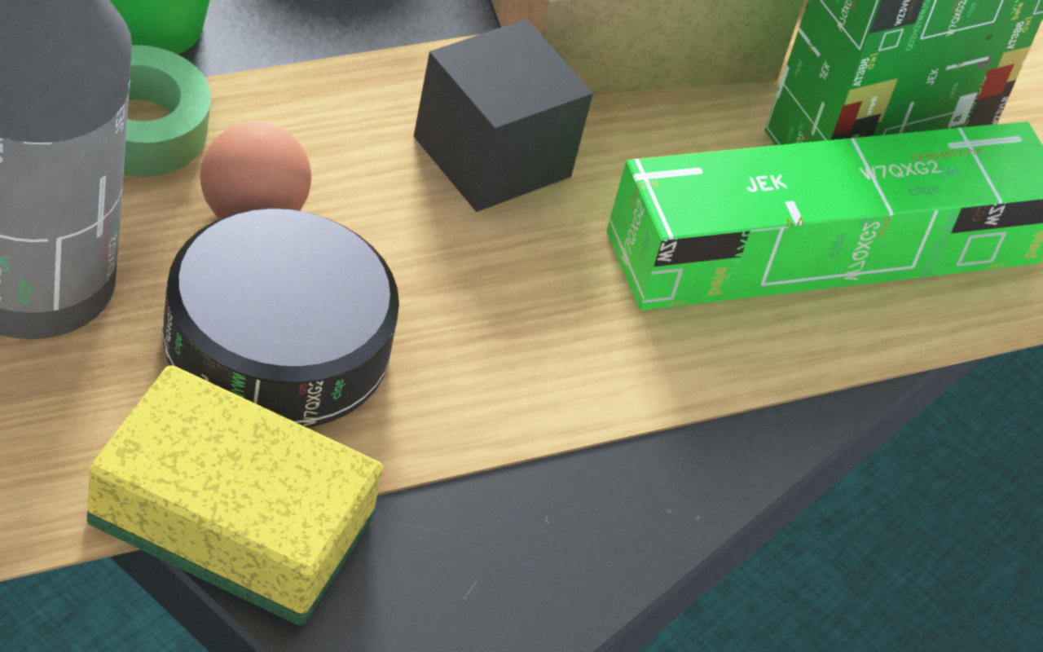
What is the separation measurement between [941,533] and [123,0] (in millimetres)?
1245

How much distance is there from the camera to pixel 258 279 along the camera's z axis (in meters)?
0.90

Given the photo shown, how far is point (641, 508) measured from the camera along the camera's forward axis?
35.58 inches

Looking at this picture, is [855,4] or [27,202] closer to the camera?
[27,202]

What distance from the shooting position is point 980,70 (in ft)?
3.34

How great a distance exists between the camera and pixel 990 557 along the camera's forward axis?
2074 mm

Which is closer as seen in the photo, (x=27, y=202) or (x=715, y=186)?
(x=27, y=202)

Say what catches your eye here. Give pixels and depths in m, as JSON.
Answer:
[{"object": "sponge", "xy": [233, 494], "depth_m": 0.834}, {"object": "ball", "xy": [255, 170], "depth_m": 0.929}]

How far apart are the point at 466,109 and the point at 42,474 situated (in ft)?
0.74

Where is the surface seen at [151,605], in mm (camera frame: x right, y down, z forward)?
(-285, 216, 1900)

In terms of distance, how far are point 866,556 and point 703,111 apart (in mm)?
1061

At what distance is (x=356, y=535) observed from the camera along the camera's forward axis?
861 millimetres

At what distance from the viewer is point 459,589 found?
86.6 centimetres

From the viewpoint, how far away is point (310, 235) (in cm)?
91.6

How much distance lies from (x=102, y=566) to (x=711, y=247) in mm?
1070

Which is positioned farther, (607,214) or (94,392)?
(607,214)

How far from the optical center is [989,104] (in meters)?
1.04

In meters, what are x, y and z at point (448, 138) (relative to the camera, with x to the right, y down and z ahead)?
(-0.029, -0.075, 0.986)
